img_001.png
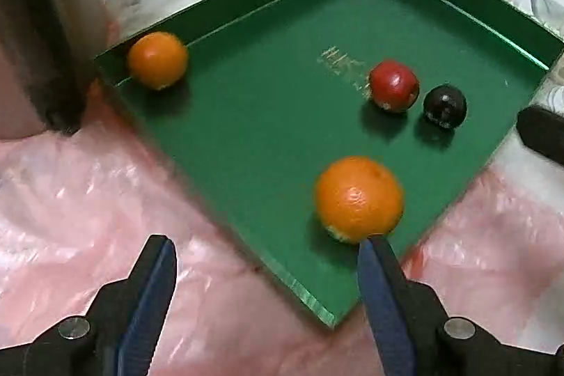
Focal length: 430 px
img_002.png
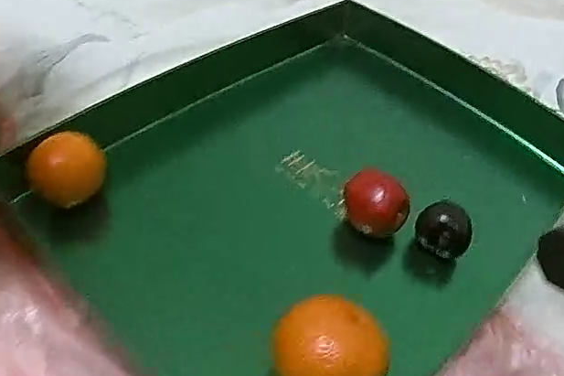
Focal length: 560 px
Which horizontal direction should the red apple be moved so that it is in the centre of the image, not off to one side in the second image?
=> Left
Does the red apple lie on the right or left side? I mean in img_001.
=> Right
